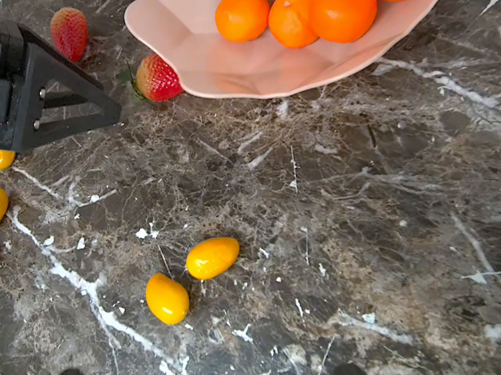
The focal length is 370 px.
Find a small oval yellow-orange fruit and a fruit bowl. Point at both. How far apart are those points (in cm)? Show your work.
Small oval yellow-orange fruit: pixel (164, 293), depth ≈ 26.3 cm
Fruit bowl: pixel (260, 70), depth ≈ 28.5 cm
Offset in the image plane ≈ 16.9 cm
Depth offset = 28.5 - 26.3 = 2.2 cm
Total distance = sqrt(offset in the image plane^2 + depth offset^2) = sqrt(16.9^2 + 2.2^2) = 17.0 cm
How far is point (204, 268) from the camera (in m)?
0.254
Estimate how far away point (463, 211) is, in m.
0.222
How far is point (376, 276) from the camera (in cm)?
23.0
